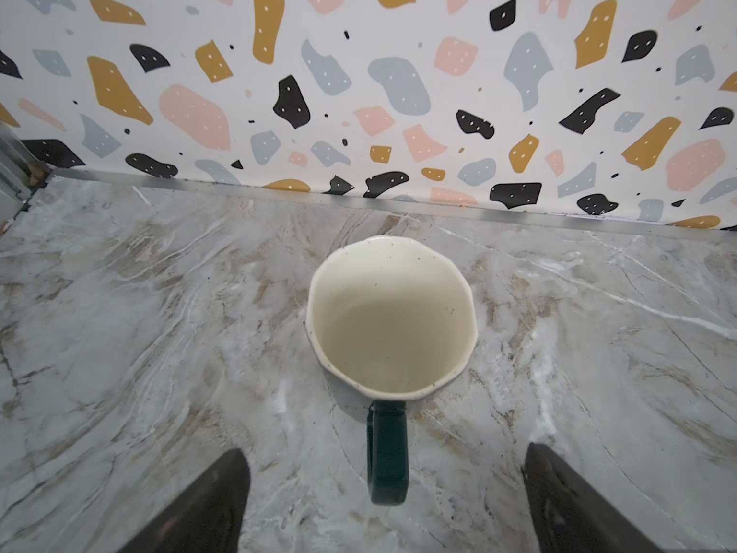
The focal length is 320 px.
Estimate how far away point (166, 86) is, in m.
0.28
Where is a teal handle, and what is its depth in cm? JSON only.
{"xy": [386, 428], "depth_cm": 14.4}
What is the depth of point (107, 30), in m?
0.25
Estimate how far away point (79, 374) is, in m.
0.23
